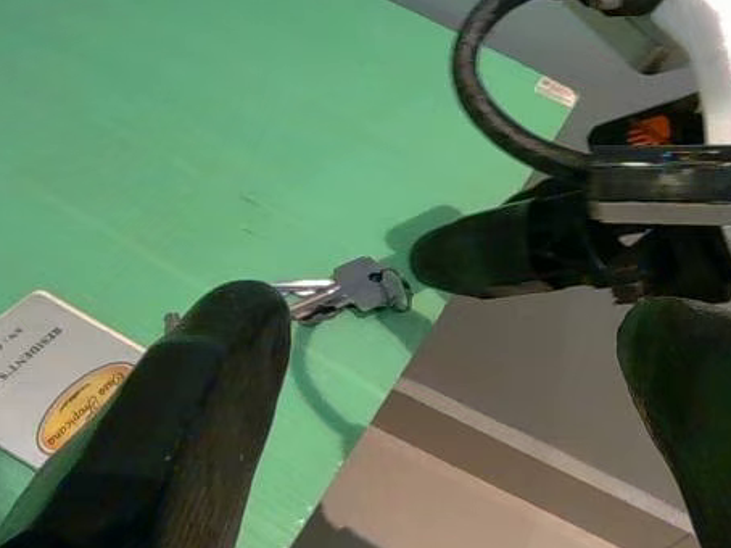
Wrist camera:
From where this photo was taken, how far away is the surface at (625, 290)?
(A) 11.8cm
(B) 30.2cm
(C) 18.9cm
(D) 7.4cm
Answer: (C) 18.9cm
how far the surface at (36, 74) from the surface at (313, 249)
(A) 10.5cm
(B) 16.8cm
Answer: (B) 16.8cm
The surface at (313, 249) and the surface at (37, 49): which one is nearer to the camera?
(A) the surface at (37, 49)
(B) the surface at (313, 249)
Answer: (B) the surface at (313, 249)
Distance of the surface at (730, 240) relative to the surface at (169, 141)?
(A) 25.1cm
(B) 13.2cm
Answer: (A) 25.1cm
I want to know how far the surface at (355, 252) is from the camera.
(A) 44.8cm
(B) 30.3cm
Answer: (B) 30.3cm
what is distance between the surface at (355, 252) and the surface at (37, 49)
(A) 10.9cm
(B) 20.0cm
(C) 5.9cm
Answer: (B) 20.0cm
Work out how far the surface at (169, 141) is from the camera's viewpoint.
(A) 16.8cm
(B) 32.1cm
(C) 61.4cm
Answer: (B) 32.1cm
